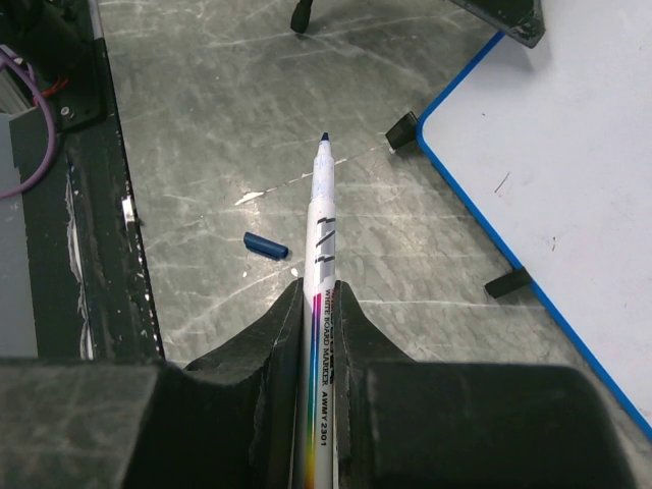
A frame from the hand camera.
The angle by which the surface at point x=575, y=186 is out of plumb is 51 deg.
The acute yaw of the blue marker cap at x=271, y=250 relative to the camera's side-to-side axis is 23 deg.
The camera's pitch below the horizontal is 71 deg.
